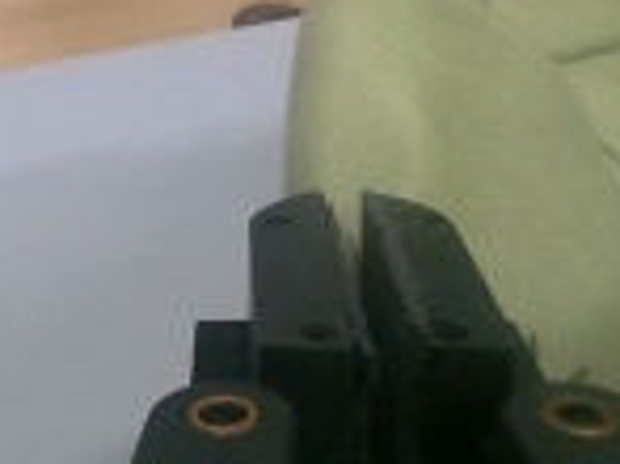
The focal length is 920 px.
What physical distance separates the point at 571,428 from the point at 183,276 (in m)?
0.18

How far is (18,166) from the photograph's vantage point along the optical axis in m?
0.27

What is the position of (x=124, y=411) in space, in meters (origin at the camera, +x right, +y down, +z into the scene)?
(-0.044, 0.043, 0.214)

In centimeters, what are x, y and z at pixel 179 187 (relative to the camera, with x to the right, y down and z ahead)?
(-4.0, -1.3, 27.7)

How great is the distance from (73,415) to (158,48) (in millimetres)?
162

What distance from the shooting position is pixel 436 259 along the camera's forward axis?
0.10 m

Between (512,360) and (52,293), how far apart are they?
0.18m

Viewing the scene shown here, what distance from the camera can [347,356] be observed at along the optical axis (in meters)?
0.08

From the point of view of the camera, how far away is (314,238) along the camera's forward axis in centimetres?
10.4

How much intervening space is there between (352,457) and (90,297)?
165 millimetres

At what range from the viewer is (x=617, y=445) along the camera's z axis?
0.07m

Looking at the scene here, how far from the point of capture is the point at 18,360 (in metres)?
0.22

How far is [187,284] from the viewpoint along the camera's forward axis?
24.8 centimetres

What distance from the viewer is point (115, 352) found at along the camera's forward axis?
0.740 ft

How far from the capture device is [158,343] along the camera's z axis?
23.1 cm

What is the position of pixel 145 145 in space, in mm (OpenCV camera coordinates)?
(-52, -27, 288)
